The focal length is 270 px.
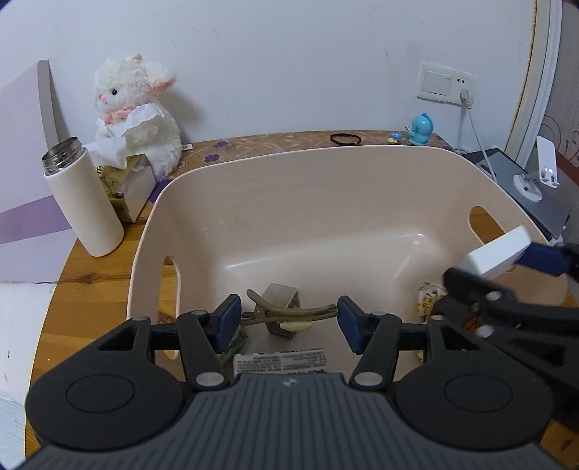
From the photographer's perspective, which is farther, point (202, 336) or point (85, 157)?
point (85, 157)

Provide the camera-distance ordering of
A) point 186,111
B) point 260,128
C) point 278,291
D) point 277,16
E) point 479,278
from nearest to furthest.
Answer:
point 479,278 → point 278,291 → point 277,16 → point 186,111 → point 260,128

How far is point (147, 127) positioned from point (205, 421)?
0.418m

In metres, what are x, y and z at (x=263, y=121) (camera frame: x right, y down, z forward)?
(-0.055, -0.228, 0.502)

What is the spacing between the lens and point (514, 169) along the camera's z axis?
517mm

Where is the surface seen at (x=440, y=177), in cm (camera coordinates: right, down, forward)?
(16.0, -6.2, 25.2)

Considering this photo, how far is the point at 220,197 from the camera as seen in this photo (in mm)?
229

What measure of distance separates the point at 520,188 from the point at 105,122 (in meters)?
0.858

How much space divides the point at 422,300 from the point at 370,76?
0.446 metres

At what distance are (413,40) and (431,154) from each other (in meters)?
0.364

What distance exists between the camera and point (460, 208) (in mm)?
247

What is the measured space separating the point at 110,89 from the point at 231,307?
407mm

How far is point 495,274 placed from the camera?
125mm

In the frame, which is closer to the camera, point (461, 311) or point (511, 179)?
point (461, 311)

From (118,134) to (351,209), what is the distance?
1.146 feet

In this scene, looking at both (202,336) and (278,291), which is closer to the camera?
(202,336)

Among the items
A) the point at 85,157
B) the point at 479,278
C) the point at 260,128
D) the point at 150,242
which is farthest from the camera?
the point at 260,128

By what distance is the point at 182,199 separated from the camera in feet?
0.682

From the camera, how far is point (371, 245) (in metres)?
0.297

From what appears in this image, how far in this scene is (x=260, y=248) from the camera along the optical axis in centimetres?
28.1

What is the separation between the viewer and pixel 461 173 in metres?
0.235

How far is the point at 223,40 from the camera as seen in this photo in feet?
1.220

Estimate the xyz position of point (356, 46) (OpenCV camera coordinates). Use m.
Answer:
(0.124, -0.359, 0.409)
